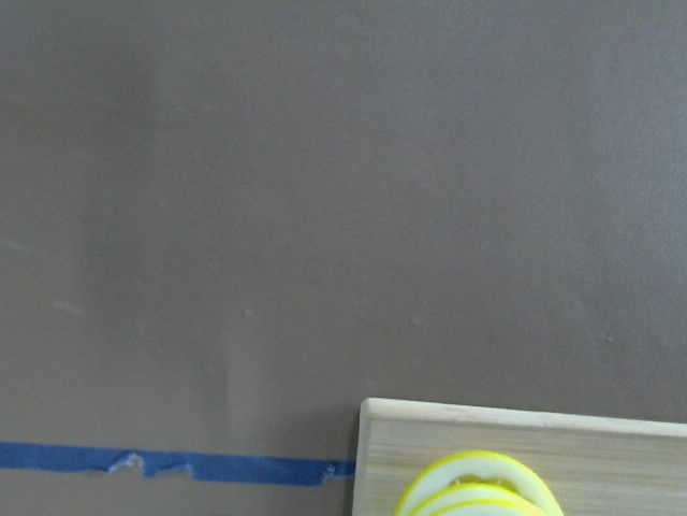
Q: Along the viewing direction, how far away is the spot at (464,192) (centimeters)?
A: approx. 20.2 centimeters
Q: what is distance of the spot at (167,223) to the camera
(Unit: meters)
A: approx. 0.203 meters
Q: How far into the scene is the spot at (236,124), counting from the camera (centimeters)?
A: approx. 20.6 centimeters
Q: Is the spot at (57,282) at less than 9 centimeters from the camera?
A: no
